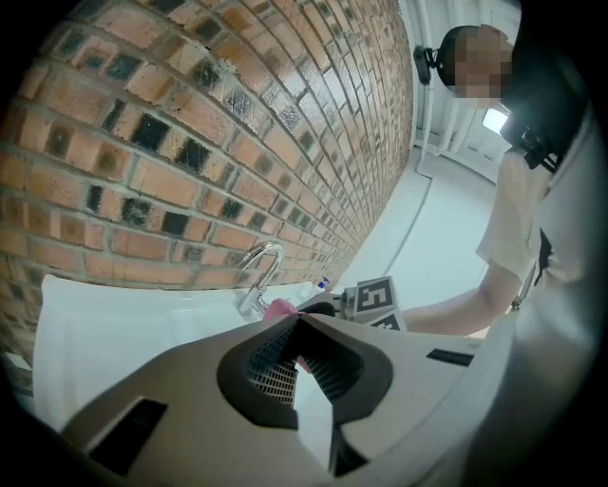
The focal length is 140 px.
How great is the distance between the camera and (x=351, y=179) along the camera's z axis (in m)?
0.595

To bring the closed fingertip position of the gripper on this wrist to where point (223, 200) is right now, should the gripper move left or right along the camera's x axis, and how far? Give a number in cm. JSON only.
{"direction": "left", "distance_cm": 16.7}

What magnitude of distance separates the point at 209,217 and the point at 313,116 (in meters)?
0.343

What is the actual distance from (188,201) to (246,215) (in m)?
0.132

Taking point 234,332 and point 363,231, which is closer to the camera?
point 234,332

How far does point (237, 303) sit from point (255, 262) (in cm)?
14.2

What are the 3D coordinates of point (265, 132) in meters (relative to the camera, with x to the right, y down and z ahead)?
(-0.074, -0.219, 0.241)

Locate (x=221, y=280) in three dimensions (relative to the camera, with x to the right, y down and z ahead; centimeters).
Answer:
(-22.7, 10.8, 36.4)

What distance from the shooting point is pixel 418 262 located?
50.34 inches

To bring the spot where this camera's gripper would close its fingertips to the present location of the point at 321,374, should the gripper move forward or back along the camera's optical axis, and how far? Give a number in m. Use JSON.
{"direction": "back", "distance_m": 0.032}

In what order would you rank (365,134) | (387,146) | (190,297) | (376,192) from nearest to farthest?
(190,297) < (365,134) < (387,146) < (376,192)

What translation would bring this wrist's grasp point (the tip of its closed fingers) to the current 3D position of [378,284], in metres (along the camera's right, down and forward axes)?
(0.110, 0.014, 0.093)

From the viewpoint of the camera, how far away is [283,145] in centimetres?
28.5

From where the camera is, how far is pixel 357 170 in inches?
23.44

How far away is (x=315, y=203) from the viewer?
49.6 cm

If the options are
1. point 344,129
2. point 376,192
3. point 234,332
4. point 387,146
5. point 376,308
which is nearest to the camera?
point 234,332

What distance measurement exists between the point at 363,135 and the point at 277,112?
1.385ft

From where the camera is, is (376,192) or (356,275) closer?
(376,192)

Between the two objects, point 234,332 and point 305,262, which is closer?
point 234,332

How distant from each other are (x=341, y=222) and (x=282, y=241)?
41.5cm

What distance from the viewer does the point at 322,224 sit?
617 mm

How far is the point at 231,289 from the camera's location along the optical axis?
0.409 metres

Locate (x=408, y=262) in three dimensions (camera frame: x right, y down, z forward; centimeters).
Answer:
(114.5, 21.7, 132.5)

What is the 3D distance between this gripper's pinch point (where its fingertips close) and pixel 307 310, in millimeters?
169

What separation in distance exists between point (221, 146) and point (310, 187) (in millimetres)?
280

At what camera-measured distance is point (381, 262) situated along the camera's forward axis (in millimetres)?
1456

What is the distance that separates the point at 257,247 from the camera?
0.285 m
